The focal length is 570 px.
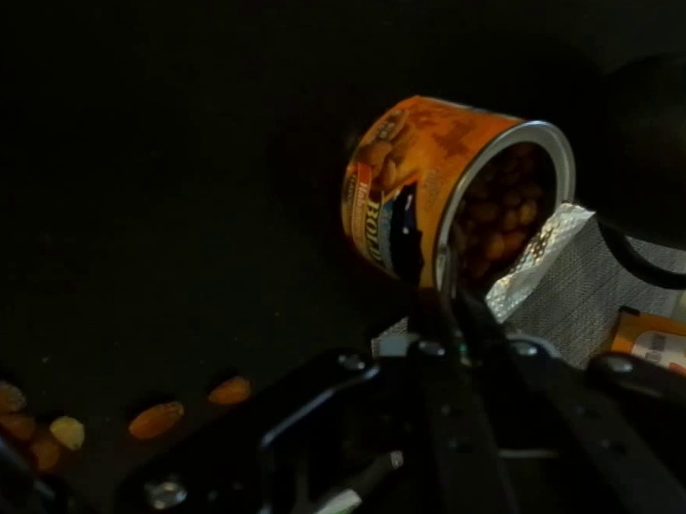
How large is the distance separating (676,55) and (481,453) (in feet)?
1.035

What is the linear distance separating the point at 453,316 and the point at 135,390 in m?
0.138

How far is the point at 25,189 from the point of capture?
0.572 feet

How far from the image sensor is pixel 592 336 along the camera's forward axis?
0.480 meters

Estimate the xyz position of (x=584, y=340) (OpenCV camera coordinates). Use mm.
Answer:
(202, 70, 475)

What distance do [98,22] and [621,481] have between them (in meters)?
0.176

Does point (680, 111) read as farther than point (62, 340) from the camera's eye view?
Yes

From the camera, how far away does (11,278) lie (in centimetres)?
18.2

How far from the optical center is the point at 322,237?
10.03 inches

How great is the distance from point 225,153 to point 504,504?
0.167 meters

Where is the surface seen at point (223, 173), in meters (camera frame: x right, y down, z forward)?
(-0.045, -0.031, 0.213)

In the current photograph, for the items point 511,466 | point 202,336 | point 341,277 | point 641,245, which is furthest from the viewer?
point 641,245

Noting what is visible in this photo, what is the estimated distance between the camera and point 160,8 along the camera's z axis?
0.585ft

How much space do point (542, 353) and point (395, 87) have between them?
155mm

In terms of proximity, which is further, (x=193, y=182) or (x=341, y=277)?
(x=341, y=277)

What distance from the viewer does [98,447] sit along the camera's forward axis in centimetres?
22.5

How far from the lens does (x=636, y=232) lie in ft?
1.055

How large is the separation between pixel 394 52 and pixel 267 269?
10.7 centimetres

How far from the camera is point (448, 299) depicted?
17.4cm

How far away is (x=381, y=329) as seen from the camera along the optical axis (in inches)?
12.00

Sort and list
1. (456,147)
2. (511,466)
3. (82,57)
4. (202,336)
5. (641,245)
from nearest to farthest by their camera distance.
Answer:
(511,466) < (82,57) < (456,147) < (202,336) < (641,245)

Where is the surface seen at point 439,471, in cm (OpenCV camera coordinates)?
(1.4, 3.1, 8.1)
